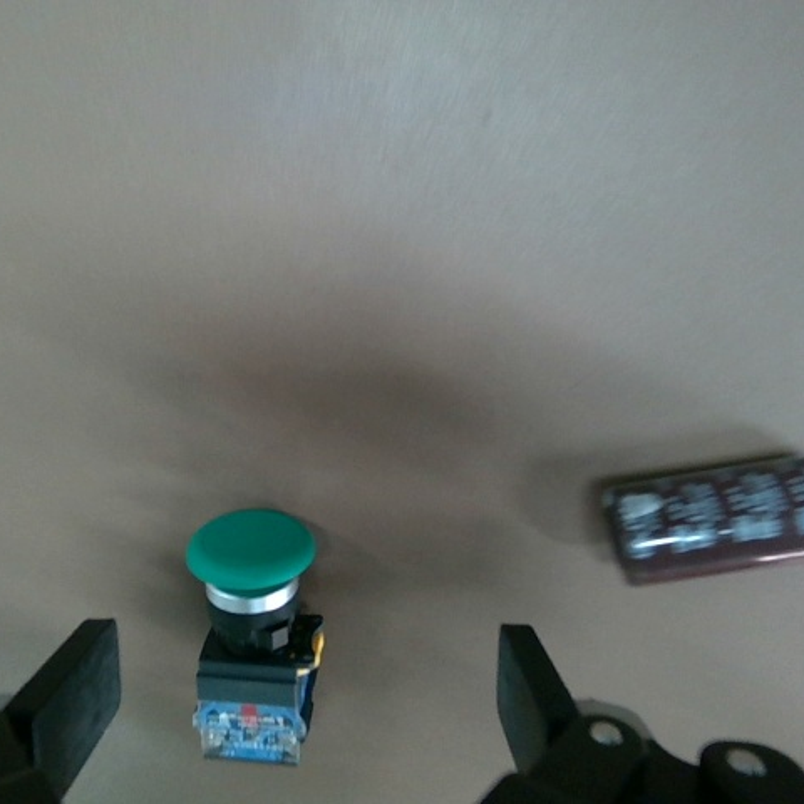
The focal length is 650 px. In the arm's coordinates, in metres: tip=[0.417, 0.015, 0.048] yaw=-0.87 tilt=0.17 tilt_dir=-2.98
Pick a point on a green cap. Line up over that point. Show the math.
Green cap: pixel (250, 551)
Spot straight below the gripper: (337, 540)
Error right in the image ≈ -0.023 m
Error up in the image ≈ 0.008 m
Image right, in the arm's axes = (cos(yaw), sin(yaw)) = (cos(-0.87), sin(-0.87)) = (0.645, -0.764)
Image up, in the arm's axes = (-sin(yaw), cos(yaw)) = (0.764, 0.645)
Move = error right * image right + error up * image up = -0.023 * (0.645, -0.764) + 0.008 * (0.764, 0.645) = (-0.009, 0.023) m
New position = tip + move = (0.417, 0.015) + (-0.009, 0.023) = (0.408, 0.038) m
Distance to move = sqrt((-0.009)^2 + 0.023^2) = 0.025 m
Lined up to begin with (within 0.02 m)? 0.025 >= 0.02, so no
